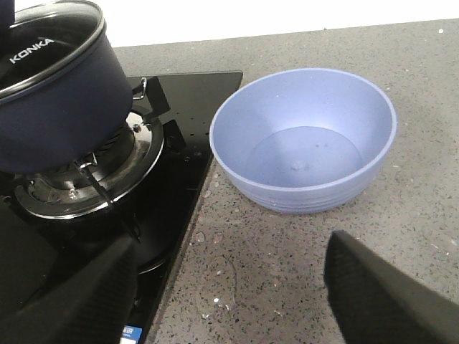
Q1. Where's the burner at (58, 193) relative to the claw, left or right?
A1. My answer: left.

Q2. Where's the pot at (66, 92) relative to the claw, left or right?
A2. My answer: left.

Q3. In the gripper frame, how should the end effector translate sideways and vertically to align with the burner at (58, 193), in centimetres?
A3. The gripper should go 18.0 cm to the left and 8.8 cm down.

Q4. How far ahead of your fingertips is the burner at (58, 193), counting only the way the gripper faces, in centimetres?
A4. It's 24.1 cm.

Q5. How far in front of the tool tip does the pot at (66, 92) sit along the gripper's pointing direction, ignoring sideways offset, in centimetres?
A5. 18.7 cm in the pointing direction.

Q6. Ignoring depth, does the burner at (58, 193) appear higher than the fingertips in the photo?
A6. Yes.

